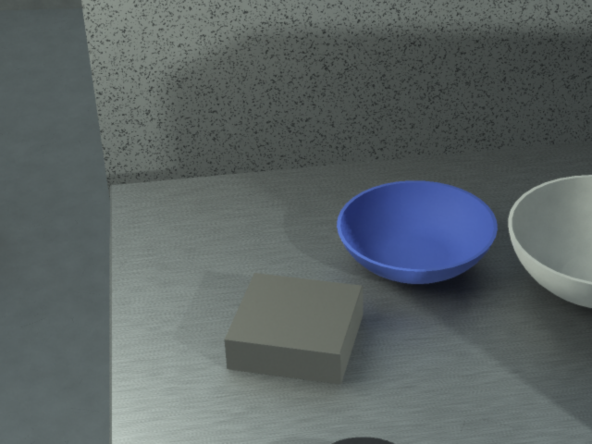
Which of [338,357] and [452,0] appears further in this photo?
[452,0]

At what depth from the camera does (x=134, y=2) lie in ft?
3.888

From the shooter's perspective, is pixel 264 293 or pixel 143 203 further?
pixel 143 203

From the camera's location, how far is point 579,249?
1.052 meters

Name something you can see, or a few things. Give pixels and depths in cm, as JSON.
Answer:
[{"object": "bowl", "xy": [416, 230], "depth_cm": 108.4}]

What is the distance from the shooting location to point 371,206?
42.60 inches

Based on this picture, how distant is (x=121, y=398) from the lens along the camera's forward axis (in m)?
0.927

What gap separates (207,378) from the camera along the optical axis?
3.087 feet

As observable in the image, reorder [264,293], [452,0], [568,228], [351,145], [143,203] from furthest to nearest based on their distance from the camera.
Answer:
1. [351,145]
2. [452,0]
3. [143,203]
4. [568,228]
5. [264,293]

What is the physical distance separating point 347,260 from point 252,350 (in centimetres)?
16.2

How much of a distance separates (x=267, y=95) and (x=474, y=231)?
0.989 ft

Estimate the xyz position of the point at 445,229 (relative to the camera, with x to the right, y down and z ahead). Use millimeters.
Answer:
(130, 7, 1078)

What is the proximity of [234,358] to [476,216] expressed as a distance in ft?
0.848

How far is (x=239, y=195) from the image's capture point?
1.148 meters

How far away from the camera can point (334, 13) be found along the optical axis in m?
1.216

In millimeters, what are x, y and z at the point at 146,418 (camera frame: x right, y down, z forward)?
(-108, 143, 908)

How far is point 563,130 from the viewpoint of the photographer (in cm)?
132.5

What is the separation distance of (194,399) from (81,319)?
5.357 feet
